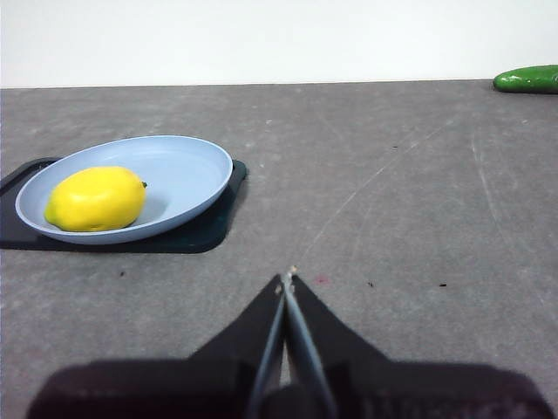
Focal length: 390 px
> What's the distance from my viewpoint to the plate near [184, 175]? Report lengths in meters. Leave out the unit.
0.423
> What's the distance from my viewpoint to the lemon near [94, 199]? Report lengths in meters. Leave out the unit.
0.312
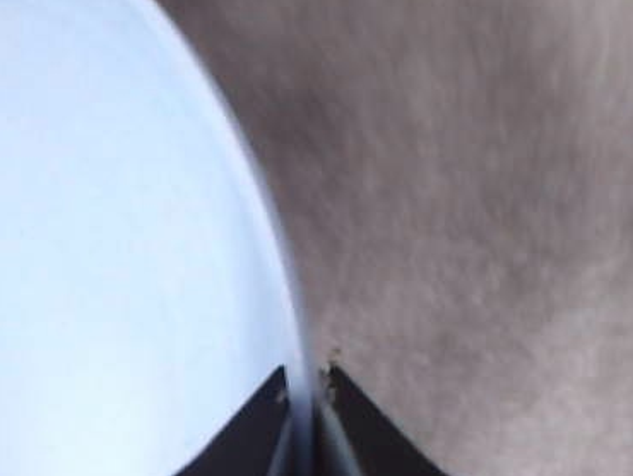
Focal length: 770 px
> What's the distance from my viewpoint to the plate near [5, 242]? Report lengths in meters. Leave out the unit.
0.176
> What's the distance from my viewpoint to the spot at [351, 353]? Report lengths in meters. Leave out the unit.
0.223
